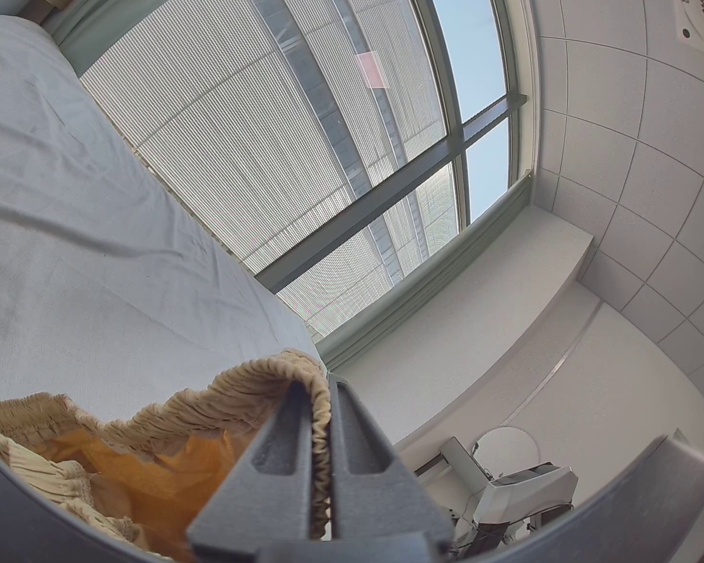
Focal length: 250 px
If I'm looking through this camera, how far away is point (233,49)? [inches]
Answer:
26 in
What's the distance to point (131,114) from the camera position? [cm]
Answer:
59 cm
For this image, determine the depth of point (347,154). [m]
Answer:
1.26 m
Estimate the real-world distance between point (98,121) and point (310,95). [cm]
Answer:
90 cm
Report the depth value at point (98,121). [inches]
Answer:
17 in
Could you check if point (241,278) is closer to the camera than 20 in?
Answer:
no
